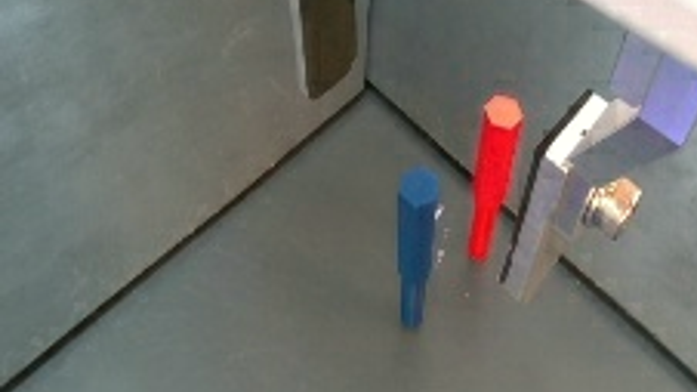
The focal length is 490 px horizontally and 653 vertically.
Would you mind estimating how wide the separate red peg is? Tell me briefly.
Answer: For the separate red peg, the width is 25 mm.
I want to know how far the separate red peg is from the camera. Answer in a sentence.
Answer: From the viewpoint of this photo, the separate red peg is 301 mm away.
